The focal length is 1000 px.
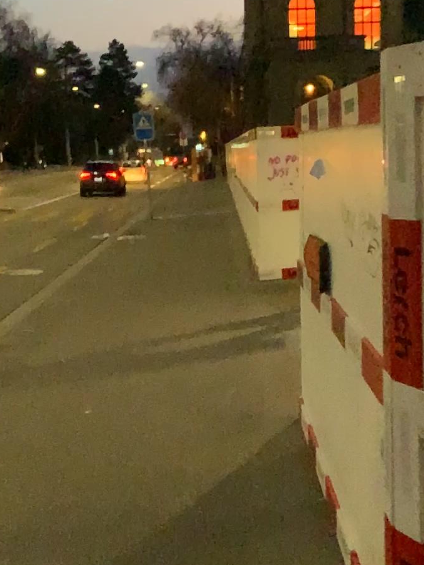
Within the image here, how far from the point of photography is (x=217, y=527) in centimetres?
493

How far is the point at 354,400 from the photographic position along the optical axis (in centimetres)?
402

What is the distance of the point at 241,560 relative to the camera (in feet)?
14.8

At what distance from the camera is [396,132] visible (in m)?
2.97

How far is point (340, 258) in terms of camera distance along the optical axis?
4023mm
